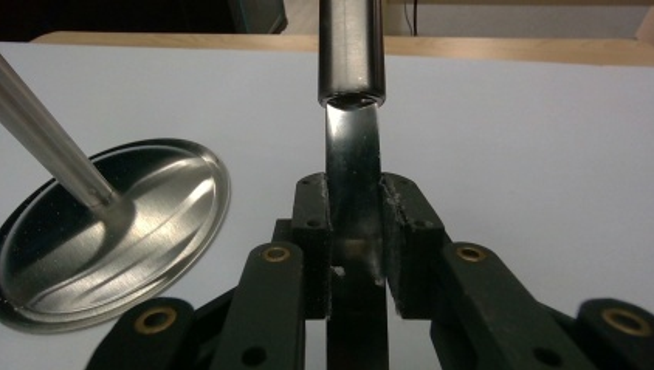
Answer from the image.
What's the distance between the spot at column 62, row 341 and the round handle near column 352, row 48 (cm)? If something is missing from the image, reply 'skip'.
20.0
